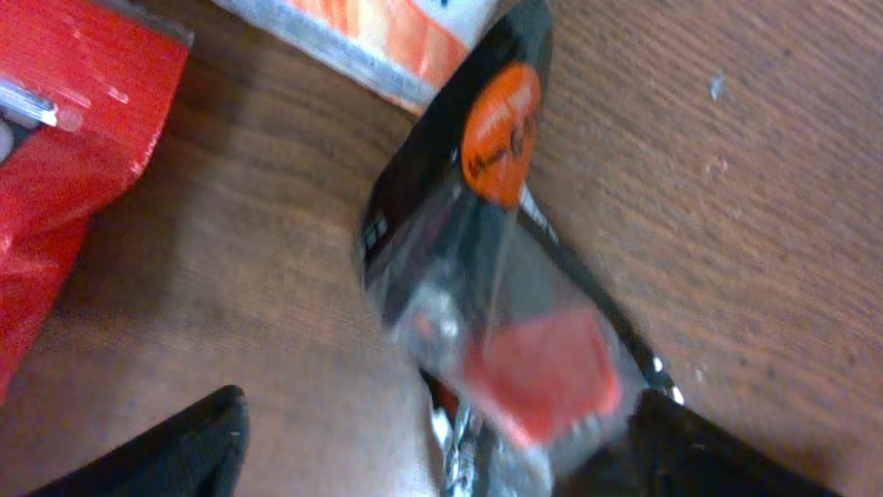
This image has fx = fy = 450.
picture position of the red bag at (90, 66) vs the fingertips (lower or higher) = higher
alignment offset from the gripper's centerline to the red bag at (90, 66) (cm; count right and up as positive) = [-6.4, 6.7]
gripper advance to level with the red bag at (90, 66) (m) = 0.015
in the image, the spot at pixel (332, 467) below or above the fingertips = below
